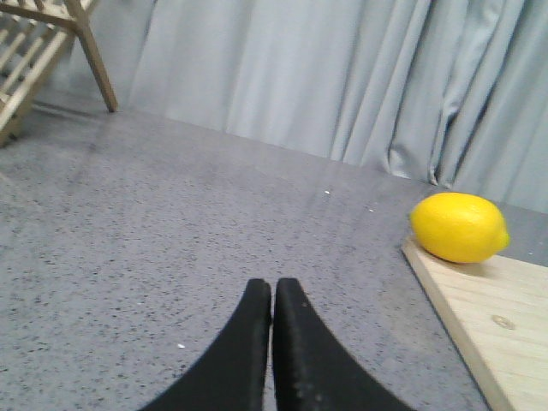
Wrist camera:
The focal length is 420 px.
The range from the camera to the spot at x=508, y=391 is 25 centimetres.
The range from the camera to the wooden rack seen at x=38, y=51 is 51 centimetres.
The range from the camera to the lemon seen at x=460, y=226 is 38 centimetres.
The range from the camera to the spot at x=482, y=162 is 77 centimetres.
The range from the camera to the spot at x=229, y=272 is 33 centimetres.
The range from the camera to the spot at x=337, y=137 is 78 centimetres.
